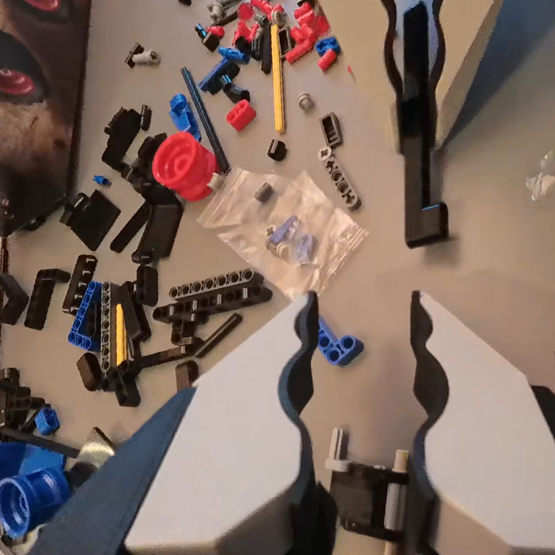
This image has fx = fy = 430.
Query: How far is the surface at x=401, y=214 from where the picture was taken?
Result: 0.185 m.
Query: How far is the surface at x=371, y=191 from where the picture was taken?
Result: 0.199 m.
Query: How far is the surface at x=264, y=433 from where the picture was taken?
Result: 0.080 m.
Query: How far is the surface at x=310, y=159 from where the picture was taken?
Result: 0.227 m.
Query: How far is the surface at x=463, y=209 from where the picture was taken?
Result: 0.169 m.
